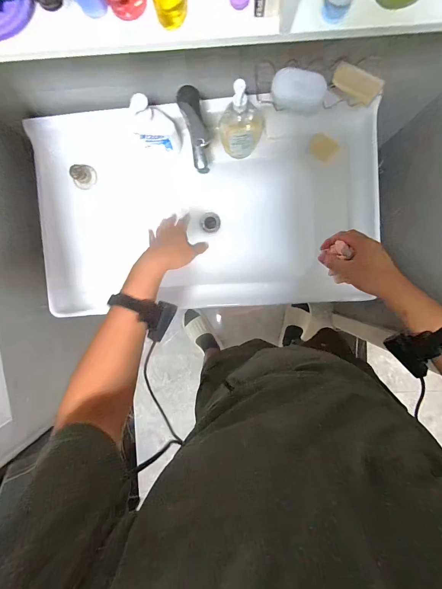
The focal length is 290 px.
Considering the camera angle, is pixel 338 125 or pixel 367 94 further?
pixel 338 125

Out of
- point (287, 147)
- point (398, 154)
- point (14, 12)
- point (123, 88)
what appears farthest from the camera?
point (398, 154)

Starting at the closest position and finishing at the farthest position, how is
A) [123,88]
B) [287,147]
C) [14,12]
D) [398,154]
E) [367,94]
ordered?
[14,12], [367,94], [123,88], [287,147], [398,154]

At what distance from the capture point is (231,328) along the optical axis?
147.1 centimetres

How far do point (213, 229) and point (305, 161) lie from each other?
0.297 m

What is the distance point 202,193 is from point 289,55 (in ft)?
1.227

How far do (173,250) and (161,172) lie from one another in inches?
15.68

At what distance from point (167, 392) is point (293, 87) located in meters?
1.375

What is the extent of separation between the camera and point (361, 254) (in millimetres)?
469

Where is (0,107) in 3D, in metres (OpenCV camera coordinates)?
(-0.506, -0.429, 0.669)

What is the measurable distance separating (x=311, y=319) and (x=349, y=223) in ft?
2.590

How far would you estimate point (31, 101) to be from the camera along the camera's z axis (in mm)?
611

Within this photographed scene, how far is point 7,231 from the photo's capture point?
0.732 meters

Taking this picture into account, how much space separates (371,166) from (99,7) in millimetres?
578

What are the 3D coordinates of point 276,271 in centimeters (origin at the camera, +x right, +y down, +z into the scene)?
(14.7, -6.0, 77.1)

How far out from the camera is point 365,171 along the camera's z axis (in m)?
0.666

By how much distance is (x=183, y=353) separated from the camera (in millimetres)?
1503

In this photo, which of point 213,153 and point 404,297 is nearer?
point 404,297

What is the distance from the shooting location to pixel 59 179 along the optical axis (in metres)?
0.719

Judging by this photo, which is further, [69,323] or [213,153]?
[69,323]

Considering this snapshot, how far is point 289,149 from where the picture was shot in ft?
2.343

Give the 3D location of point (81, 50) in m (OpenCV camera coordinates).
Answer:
(-0.217, -0.380, 0.453)

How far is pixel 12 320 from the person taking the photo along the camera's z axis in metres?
0.745
